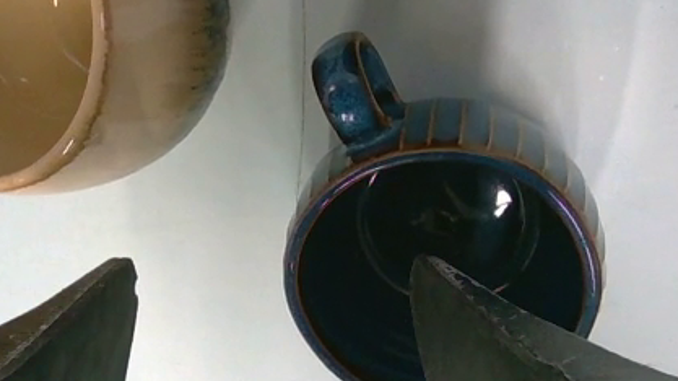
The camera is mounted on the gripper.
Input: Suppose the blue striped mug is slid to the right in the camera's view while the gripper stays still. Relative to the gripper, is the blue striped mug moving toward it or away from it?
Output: away from it
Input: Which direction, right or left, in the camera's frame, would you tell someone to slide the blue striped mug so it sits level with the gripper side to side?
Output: left
